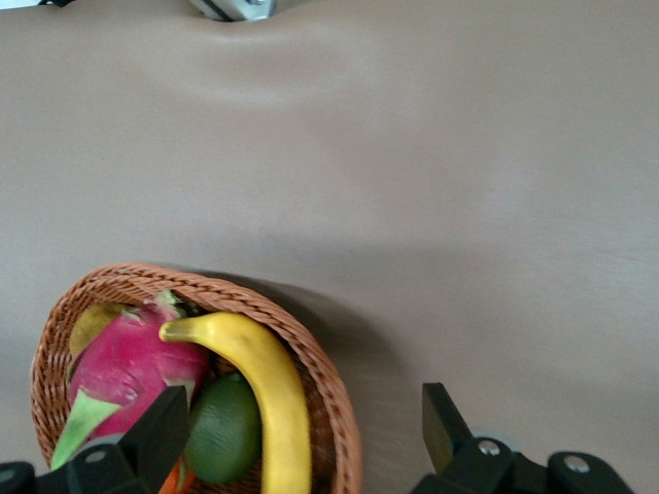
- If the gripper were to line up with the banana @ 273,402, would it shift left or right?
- Left
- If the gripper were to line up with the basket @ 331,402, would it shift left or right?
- Right
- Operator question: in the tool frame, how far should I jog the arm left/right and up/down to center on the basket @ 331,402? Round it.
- 1 centimeter right, then 6 centimeters down
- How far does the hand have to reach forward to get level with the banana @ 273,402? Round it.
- 12 centimeters
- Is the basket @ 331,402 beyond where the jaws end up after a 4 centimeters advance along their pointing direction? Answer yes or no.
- Yes
